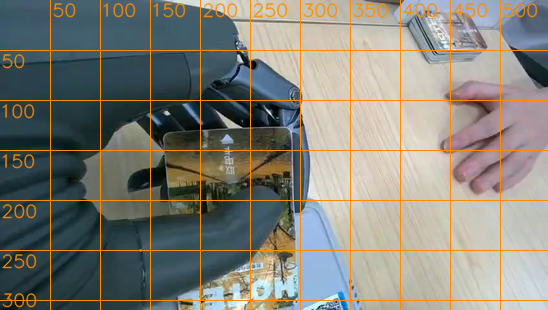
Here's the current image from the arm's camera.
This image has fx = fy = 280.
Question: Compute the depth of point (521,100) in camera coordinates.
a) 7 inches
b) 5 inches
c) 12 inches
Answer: c

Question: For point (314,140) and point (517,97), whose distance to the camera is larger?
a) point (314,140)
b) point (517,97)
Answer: b

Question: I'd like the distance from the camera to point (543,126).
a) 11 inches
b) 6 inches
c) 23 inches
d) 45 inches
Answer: a

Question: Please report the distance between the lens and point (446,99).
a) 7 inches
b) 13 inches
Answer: b

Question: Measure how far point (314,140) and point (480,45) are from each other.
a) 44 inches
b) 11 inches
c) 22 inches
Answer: b

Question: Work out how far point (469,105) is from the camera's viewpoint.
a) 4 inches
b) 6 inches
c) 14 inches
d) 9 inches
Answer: c

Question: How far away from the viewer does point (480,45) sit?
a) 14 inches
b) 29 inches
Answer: a

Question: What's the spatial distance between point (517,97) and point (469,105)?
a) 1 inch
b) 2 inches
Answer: b

